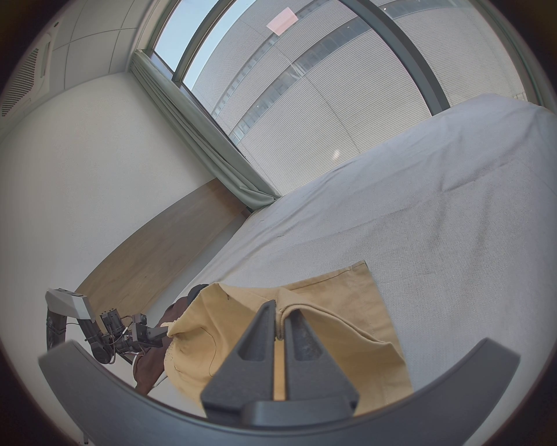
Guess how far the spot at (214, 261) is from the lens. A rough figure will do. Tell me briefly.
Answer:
Somewhere near 834 mm.
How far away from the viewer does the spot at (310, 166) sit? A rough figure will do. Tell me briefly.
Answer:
Maybe 1047 mm.
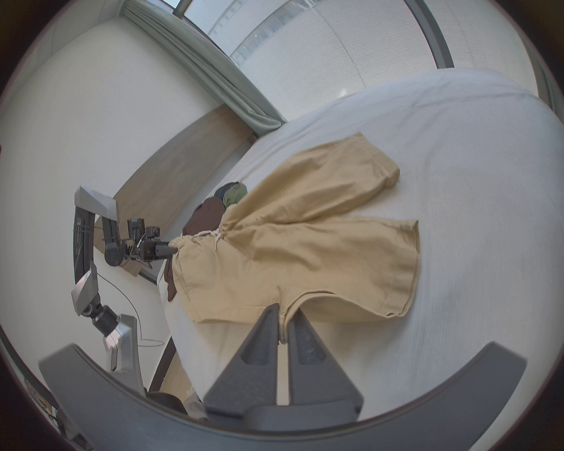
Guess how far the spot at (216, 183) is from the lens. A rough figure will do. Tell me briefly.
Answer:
Somewhere near 1070 mm.
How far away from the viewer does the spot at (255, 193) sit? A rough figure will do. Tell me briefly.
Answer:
Maybe 369 mm.
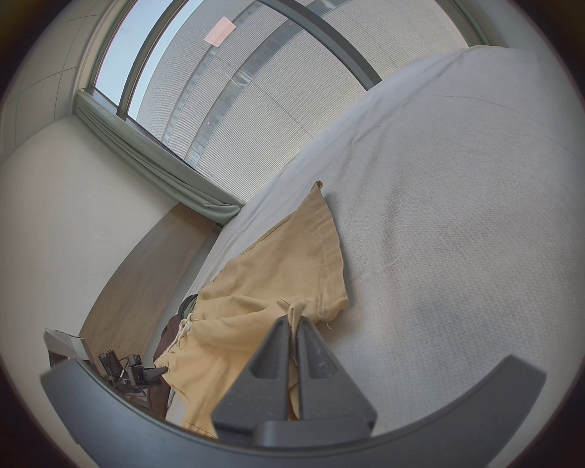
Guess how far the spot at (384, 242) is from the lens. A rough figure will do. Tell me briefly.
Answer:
Somewhere near 125 mm.
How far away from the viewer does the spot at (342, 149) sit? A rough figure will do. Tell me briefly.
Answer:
Maybe 351 mm.
